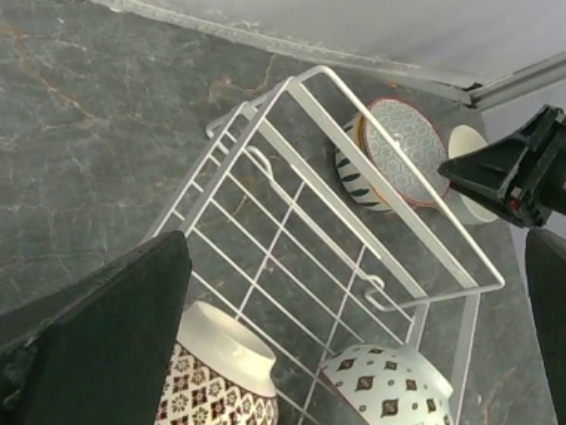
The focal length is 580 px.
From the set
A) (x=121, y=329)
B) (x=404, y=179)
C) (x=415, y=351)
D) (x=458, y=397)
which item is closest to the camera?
(x=121, y=329)

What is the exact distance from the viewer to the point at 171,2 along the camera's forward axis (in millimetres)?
466

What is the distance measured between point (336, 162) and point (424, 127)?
4.01 inches

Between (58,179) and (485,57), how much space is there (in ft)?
1.856

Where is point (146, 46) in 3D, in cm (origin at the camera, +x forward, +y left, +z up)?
(47.0, 10.8, 13.2)

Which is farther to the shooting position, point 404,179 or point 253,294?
point 404,179

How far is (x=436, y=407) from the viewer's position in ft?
1.255

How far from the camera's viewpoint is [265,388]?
0.995ft

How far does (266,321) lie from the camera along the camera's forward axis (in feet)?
1.587

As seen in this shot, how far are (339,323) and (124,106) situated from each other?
26.1 centimetres

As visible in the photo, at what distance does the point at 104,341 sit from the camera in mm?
108

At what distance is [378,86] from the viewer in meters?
0.680

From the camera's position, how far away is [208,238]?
1.530 ft

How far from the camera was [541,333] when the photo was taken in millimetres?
129

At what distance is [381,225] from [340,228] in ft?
0.211

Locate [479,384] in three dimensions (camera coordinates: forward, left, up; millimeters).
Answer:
(663, -227, -199)

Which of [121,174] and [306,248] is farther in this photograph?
[306,248]

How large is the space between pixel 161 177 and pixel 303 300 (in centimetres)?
16.4

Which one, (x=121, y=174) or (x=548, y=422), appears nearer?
(x=121, y=174)

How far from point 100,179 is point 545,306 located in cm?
34.9

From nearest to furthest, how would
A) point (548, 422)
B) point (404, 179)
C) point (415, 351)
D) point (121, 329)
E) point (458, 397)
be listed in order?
point (121, 329)
point (415, 351)
point (458, 397)
point (404, 179)
point (548, 422)

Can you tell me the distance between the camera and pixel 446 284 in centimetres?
67.0

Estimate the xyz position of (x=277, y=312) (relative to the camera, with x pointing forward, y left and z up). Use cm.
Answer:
(49.3, 0.4, -8.2)
